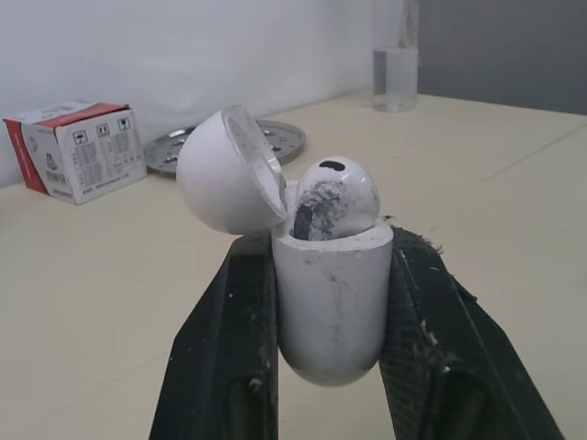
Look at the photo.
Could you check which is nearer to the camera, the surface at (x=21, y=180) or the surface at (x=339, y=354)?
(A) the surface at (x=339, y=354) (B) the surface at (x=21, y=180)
A
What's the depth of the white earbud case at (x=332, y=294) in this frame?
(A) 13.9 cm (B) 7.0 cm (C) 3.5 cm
B
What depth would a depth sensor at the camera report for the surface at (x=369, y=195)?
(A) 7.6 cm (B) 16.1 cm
A
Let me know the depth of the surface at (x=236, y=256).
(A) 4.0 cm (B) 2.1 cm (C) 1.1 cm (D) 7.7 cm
D
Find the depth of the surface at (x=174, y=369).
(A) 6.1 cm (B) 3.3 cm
A
